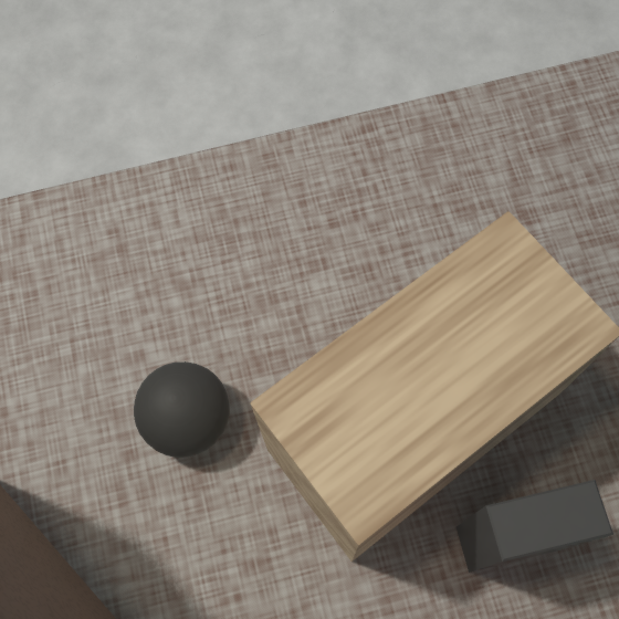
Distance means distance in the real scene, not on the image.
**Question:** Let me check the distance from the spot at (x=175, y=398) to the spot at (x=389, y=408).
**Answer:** approx. 10cm

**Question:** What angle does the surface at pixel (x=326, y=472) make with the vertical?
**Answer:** approx. 90°

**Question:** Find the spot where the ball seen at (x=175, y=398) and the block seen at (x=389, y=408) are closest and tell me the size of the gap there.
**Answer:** approx. 2cm

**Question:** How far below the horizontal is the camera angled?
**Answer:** approx. 70°

